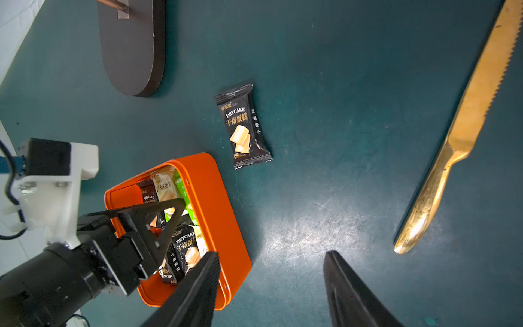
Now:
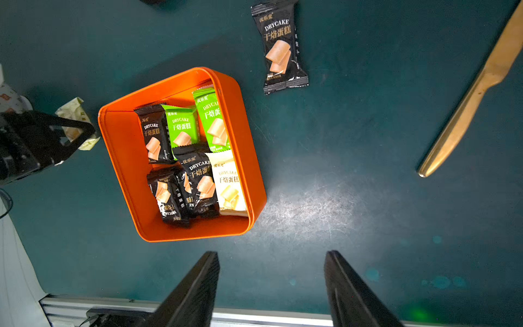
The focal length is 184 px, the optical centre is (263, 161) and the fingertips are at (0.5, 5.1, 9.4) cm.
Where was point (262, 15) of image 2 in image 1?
[223, 104]
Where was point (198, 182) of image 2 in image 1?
[185, 254]
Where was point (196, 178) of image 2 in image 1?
[183, 251]
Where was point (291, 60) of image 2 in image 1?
[251, 142]
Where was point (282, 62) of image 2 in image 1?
[245, 144]
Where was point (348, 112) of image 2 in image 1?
[313, 184]
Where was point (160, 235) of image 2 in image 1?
[161, 296]
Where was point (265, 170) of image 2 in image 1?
[247, 237]
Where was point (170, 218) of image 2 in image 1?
[168, 281]
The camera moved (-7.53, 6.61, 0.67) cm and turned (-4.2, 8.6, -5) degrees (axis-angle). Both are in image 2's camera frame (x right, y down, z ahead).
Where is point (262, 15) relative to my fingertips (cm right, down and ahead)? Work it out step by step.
Match in image 1: (223, 104)
Lens distortion: small, but non-square pixels can throw off triangulation
Depth by eye ≈ 20.7 cm
Right of the camera ≈ -0.2 cm
Down from the camera ≈ -15.3 cm
From the fingertips = (right, down, depth) - fingertips = (-0.2, -15.3, 20.7) - (0.5, 5.1, 9.4) = (-0.7, -20.4, 11.3) cm
Between the fingers? no
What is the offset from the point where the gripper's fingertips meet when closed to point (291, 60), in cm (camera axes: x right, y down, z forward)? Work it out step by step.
Match in image 1: (251, 142)
Lens distortion: small
Without the rotation = (251, 142) rotated by (4.2, -8.6, 5) degrees = (225, 125)
Disparity in x = 225 - 291 = -66 px
Pixels from centre = 225 - 263 = -38 px
Depth = (focal length * move right - pixels from centre * move ahead) / disparity = (184 * (-7.53) - (-38) * 0.67) / (-66) = (-1385.52 - (-25.46)) / (-66) = -1360.06 / (-66) = 20.6 cm
Right of the camera ≈ 3.0 cm
Down from the camera ≈ -10.5 cm
From the fingertips = (right, down, depth) - fingertips = (3.0, -10.5, 20.6) - (0.5, 5.1, 9.4) = (2.5, -15.6, 11.2) cm
Between the fingers? no
